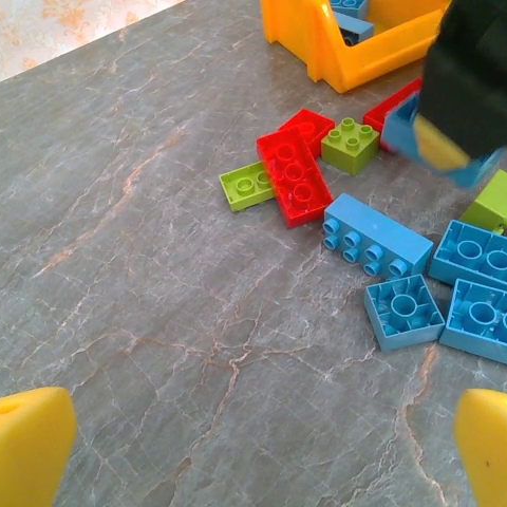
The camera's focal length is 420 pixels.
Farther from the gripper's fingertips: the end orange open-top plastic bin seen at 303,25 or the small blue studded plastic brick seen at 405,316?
the end orange open-top plastic bin

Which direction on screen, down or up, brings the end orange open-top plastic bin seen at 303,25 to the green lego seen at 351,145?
down

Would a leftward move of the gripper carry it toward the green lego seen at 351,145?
no

